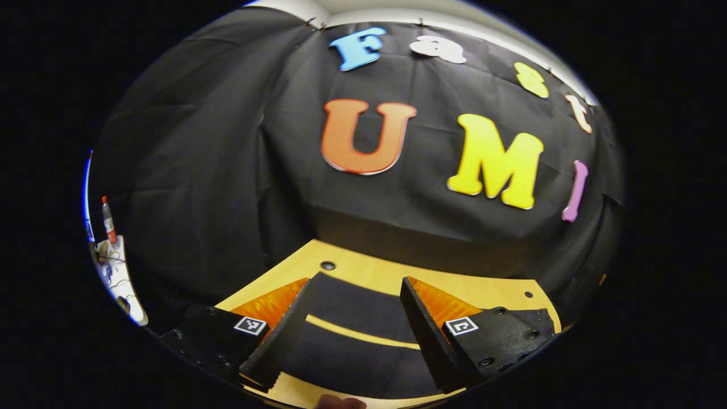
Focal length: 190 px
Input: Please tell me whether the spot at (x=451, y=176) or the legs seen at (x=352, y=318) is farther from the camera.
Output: the spot at (x=451, y=176)
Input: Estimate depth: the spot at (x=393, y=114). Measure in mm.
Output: about 495 mm
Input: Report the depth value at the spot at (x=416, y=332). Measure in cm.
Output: about 8.5 cm
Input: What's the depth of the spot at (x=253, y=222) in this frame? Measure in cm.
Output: about 67.1 cm
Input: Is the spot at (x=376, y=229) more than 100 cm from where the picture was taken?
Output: no
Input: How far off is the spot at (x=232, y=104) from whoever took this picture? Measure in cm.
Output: about 43.4 cm
